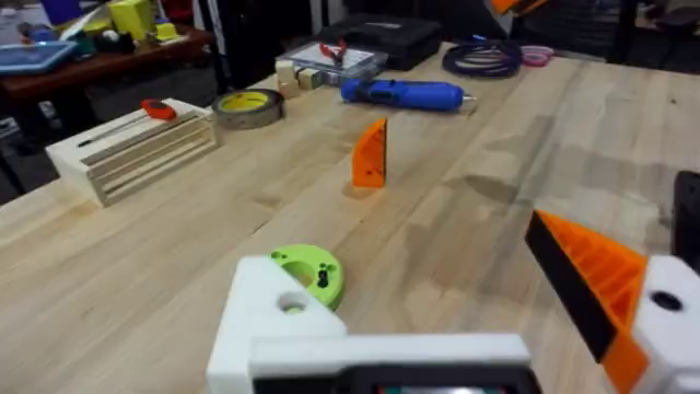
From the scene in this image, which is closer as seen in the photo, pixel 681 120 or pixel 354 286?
pixel 354 286

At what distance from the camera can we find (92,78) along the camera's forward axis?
4.112 ft

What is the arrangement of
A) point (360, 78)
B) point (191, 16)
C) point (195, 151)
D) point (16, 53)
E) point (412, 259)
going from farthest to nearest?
point (191, 16) > point (16, 53) > point (360, 78) > point (195, 151) > point (412, 259)

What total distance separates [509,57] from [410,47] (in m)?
0.198

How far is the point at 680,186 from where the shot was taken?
45.0 centimetres

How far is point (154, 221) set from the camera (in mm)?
464

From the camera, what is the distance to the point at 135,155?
0.513 m

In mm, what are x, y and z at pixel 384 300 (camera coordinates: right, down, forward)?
(34, 90, 360)

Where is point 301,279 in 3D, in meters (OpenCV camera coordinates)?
(-0.043, 0.075, 0.378)

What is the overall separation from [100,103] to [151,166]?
284.6cm

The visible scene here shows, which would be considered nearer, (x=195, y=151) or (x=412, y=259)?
(x=412, y=259)

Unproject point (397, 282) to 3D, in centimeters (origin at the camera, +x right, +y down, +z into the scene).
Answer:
(4.8, 7.7, 37.6)

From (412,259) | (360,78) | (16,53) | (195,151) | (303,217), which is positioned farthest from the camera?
(16,53)

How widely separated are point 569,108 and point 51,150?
0.756 meters

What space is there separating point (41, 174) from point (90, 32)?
1.197 metres

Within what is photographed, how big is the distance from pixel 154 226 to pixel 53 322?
13.6 centimetres

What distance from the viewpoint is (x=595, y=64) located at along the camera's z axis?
79.9 cm

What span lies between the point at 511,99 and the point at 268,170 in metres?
0.435

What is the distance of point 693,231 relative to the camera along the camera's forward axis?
38.9 cm

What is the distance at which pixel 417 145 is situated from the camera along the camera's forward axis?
577mm

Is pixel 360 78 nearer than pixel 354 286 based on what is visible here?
No

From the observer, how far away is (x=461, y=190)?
484 millimetres

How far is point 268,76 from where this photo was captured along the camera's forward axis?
2422 millimetres
